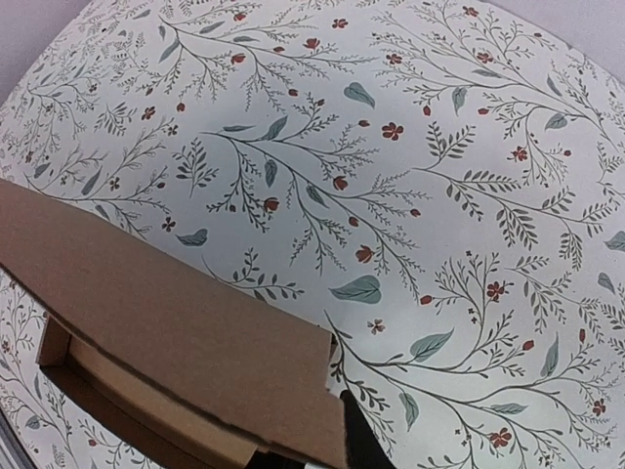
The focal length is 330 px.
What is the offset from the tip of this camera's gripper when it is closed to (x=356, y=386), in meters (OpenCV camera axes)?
(0.027, 0.048, 0.109)

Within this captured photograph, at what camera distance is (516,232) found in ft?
0.699

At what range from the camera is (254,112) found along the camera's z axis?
0.271 metres

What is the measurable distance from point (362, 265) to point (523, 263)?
11.9 cm

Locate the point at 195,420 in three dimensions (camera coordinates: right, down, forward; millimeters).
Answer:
(-84, 133, 200)

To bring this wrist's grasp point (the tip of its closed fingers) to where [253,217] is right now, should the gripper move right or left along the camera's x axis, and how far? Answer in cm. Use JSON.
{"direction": "left", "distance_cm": 4.6}

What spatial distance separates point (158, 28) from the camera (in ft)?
1.102

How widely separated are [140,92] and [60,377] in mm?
290

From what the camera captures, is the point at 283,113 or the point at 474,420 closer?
the point at 474,420

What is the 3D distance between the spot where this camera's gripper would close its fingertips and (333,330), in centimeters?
12.1

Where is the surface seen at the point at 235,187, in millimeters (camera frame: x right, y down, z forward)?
(-61, -35, 253)

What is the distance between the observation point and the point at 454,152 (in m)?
0.236

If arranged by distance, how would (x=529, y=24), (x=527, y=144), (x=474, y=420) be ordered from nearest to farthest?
(x=474, y=420) < (x=527, y=144) < (x=529, y=24)

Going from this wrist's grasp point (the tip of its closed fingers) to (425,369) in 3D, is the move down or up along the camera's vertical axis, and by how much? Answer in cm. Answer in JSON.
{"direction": "down", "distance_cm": 3.8}

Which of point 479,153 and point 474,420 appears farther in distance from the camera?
point 479,153

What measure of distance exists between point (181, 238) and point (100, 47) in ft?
1.138

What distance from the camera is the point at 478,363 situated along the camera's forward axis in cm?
19.4

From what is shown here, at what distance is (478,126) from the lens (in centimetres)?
23.9

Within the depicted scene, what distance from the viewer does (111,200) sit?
0.888 feet

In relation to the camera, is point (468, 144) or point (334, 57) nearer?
point (468, 144)

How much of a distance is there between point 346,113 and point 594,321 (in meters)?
0.259

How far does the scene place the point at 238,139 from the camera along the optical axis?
266mm

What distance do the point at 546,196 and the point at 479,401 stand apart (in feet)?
0.527

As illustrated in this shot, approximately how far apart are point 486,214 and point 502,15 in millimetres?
246

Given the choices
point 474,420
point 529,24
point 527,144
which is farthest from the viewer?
point 529,24

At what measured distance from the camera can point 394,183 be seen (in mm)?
236

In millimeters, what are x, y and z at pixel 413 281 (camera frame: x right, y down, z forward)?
(67, 33, 215)
